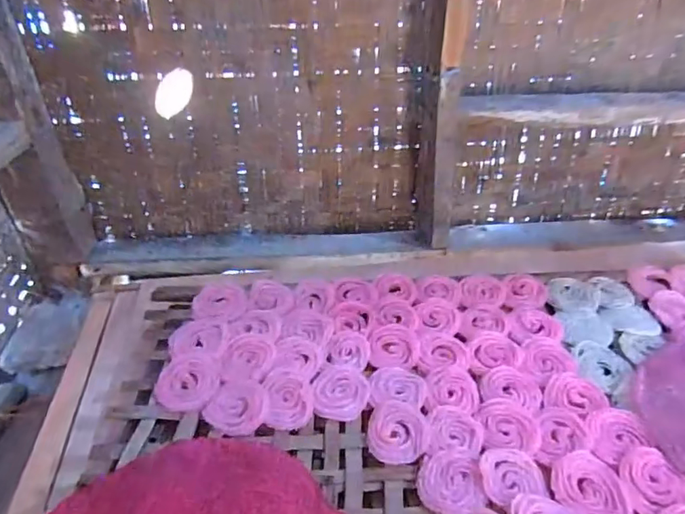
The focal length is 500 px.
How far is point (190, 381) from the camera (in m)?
0.60
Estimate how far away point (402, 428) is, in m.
0.56
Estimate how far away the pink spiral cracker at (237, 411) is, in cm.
57.6
